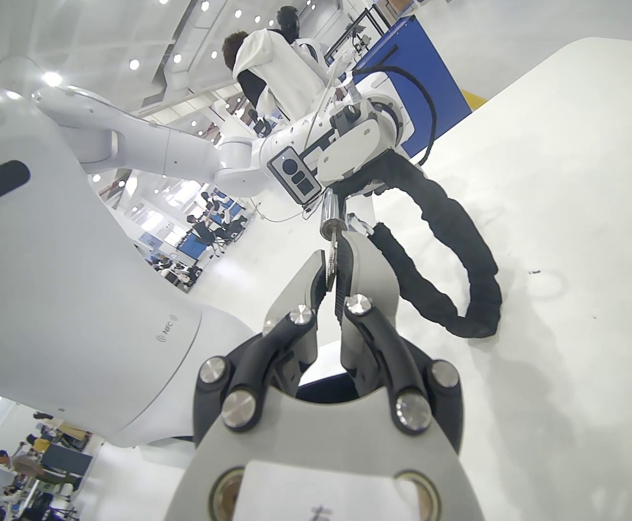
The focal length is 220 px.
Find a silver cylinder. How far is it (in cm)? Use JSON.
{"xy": [334, 210], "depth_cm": 15.5}
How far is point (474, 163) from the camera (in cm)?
45.9
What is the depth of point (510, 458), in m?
0.207
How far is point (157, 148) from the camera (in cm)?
45.1
